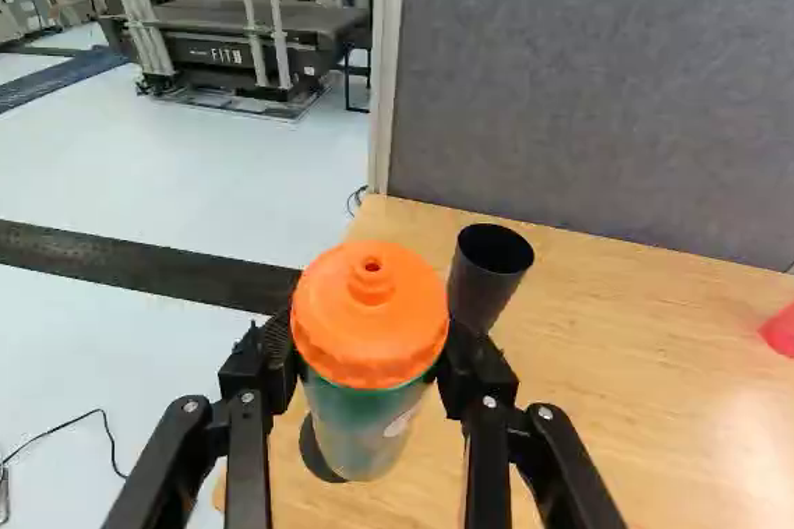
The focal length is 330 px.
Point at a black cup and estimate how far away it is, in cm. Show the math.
Position in the image: (487, 274)
Edge pixels: (453, 256), (512, 294)
Size in pixels = √((512 − 453)² + (294 − 256)²) = 70 px
True size ≈ 8.0 cm
Depth = focal length × true size ÷ size in pixels = 330 × 8.0 ÷ 70 = 37.7 cm
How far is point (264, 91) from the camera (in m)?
2.68
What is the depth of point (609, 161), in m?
0.59
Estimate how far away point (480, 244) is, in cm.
43.1
